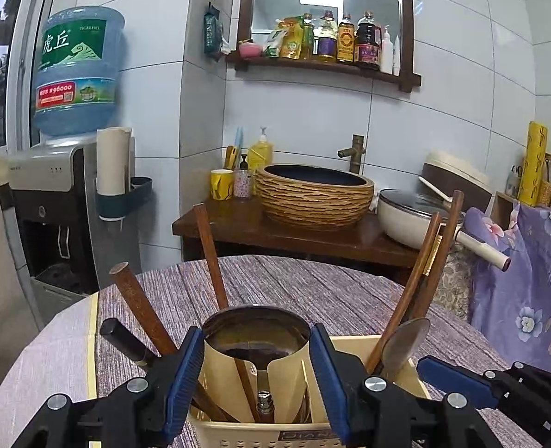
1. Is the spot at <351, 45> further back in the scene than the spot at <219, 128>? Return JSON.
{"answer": false}
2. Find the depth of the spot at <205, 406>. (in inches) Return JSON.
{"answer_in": 4.4}
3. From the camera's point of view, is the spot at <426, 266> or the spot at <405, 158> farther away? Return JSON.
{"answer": "spot at <405, 158>"}
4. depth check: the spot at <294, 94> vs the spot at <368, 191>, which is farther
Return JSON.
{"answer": "spot at <294, 94>"}
